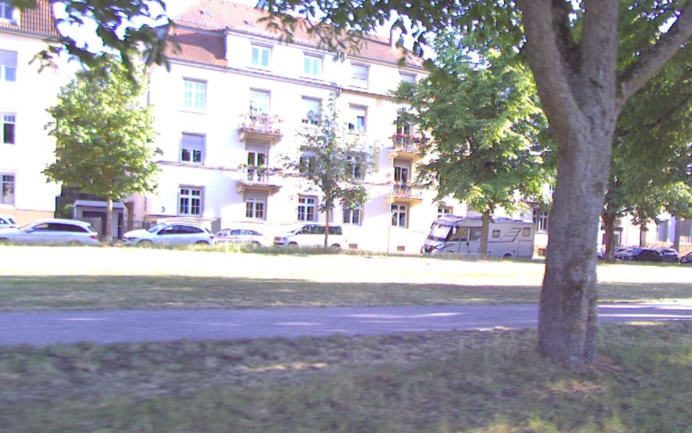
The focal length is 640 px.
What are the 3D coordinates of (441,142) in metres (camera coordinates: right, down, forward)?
(5.25, -3.84, 35.24)

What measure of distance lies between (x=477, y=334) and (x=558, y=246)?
1.92 m

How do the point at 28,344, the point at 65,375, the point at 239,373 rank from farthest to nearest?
the point at 28,344 > the point at 239,373 > the point at 65,375

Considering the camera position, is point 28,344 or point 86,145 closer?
point 28,344

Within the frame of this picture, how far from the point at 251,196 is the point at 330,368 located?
129 feet

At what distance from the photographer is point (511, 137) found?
110 ft

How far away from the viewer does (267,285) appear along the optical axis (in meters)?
13.8

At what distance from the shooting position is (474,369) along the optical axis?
18.8 feet

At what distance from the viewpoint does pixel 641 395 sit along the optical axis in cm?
534

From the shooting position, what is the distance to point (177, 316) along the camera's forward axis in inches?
310

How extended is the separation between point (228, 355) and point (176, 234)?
90.1ft

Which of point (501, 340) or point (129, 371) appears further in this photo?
point (501, 340)

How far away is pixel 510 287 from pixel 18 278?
11176 millimetres

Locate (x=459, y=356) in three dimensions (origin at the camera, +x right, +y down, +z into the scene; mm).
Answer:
(1098, 1305, 6131)

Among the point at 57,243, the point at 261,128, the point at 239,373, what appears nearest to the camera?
the point at 239,373

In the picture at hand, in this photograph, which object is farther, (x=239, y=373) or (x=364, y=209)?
(x=364, y=209)

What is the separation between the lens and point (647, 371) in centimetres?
604

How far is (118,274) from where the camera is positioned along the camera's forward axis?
48.0 feet

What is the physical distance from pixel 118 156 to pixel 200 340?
73.4ft

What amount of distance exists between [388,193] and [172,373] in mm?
42841

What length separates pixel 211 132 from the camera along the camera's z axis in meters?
43.1

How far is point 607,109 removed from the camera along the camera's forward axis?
20.0 ft

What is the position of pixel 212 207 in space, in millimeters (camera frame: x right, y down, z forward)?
(-8752, -525, 43165)
